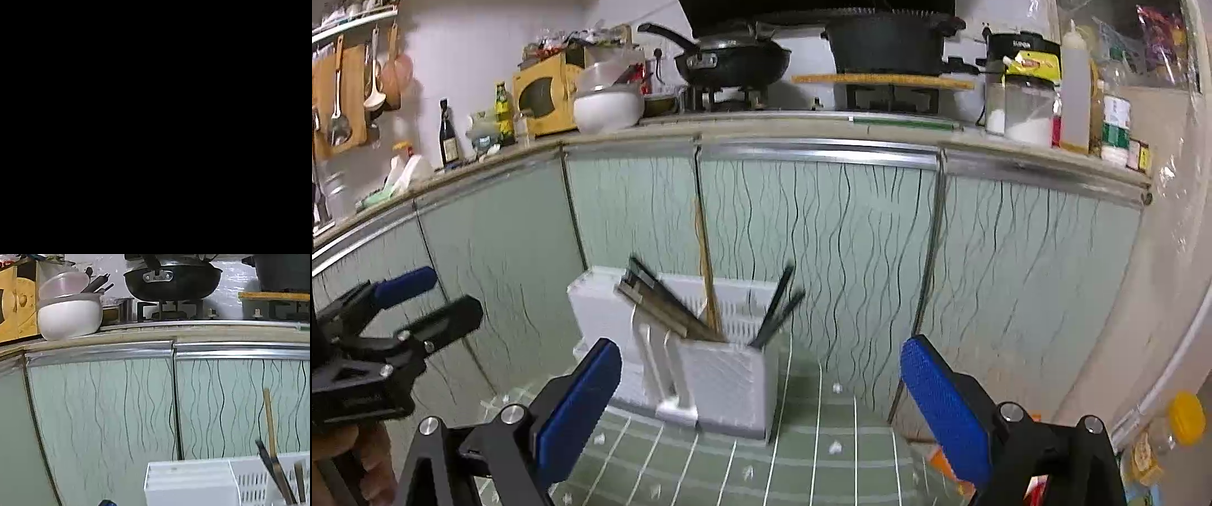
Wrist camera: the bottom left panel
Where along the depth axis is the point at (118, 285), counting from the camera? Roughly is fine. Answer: Close to 1.24 meters.
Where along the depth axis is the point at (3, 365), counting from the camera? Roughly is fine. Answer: Close to 0.69 meters.
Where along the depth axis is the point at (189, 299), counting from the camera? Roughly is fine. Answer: Close to 0.88 meters.
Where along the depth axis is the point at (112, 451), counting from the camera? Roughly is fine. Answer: Close to 0.75 meters.
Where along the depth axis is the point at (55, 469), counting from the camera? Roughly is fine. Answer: Close to 0.84 meters.
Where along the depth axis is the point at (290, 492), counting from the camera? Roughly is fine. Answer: Close to 0.26 meters.
